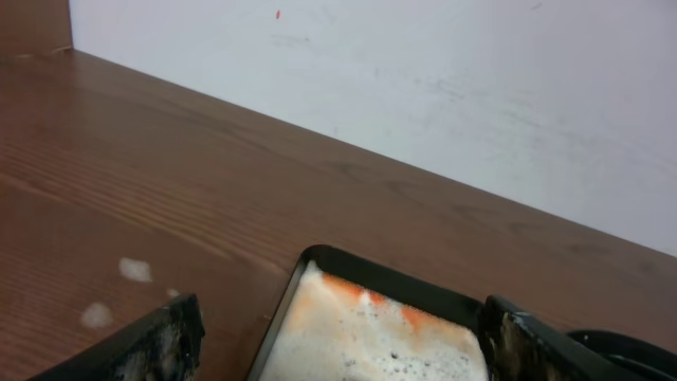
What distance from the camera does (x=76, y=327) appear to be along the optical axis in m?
0.225

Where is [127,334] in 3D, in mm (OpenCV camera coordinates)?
(-42, 29, 68)

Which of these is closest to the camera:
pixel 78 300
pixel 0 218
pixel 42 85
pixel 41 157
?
pixel 78 300

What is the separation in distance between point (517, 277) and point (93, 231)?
46.2 centimetres

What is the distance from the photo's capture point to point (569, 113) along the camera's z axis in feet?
1.772

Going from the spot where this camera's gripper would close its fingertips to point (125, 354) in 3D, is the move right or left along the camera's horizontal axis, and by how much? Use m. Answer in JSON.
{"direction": "left", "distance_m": 0.039}

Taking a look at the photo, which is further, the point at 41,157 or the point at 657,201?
the point at 657,201

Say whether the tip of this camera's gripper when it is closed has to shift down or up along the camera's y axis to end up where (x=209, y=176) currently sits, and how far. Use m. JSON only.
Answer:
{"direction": "up", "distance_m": 0.052}

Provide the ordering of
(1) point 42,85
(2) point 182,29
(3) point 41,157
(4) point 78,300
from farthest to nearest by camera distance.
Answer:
1. (2) point 182,29
2. (1) point 42,85
3. (3) point 41,157
4. (4) point 78,300

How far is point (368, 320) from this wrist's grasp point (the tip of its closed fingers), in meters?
0.210

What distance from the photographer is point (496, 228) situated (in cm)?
51.8

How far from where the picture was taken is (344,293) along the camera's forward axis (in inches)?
11.95

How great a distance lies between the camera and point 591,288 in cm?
45.7

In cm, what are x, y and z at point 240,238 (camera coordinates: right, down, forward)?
(-9.9, 4.7, 34.0)

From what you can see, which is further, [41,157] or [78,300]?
[41,157]

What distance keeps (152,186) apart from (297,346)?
23.6cm

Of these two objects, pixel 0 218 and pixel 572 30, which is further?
pixel 572 30

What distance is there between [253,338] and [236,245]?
3.98 inches

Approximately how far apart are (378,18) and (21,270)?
0.504 metres

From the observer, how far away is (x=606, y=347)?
0.353 m

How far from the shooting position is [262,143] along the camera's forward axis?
51.9cm

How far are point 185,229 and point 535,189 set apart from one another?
1.868 ft

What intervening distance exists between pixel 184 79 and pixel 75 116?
0.678ft

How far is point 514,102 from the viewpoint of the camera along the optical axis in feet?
1.779

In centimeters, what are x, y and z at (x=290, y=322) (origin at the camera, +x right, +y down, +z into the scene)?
(-3.9, 10.1, 26.4)

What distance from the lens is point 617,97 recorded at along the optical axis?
52.1cm

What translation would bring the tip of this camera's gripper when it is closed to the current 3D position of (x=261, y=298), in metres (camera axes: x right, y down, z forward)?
(-0.065, 0.057, 0.194)
